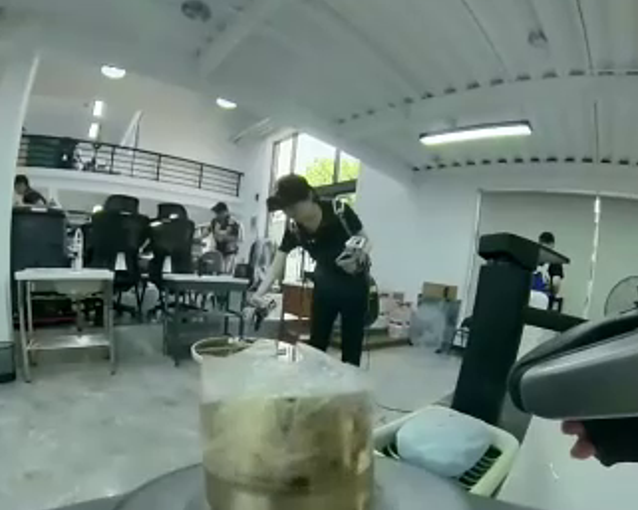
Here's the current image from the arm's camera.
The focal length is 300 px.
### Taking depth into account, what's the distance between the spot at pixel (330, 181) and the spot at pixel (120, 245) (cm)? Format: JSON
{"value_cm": 542.4}

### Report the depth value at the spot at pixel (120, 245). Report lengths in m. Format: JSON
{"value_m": 2.567}

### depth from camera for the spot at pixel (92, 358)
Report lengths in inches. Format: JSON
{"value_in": 91.6}

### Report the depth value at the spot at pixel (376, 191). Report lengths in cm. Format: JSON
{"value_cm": 642.7}

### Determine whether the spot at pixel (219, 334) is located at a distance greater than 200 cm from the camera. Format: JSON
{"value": true}

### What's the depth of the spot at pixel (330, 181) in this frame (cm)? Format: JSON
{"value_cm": 730.6}

